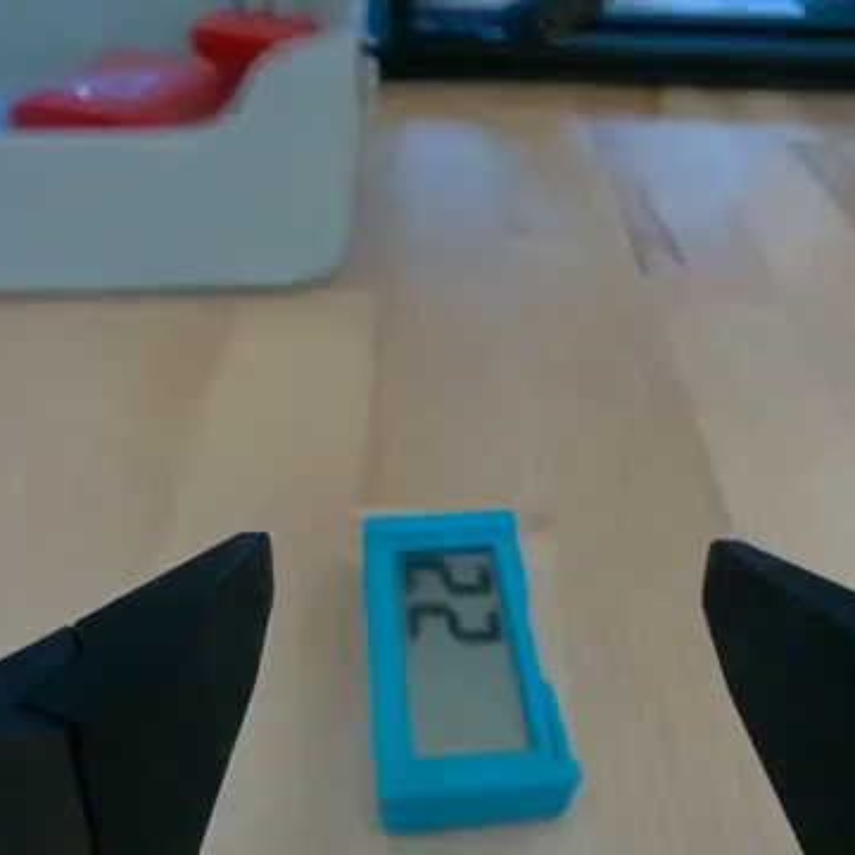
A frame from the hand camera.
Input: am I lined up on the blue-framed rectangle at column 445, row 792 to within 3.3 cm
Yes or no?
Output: No.
